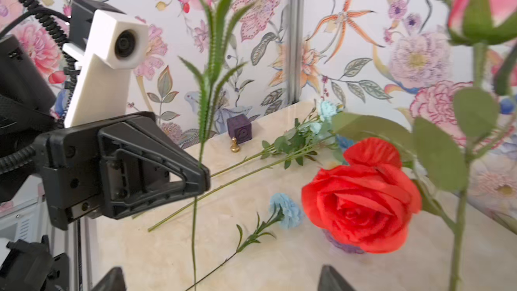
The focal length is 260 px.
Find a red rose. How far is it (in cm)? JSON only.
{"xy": [360, 200], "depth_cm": 19.6}
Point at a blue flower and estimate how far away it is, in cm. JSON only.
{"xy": [282, 201], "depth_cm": 51.7}
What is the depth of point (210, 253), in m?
0.52
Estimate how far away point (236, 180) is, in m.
0.61
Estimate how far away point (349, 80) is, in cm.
69.6
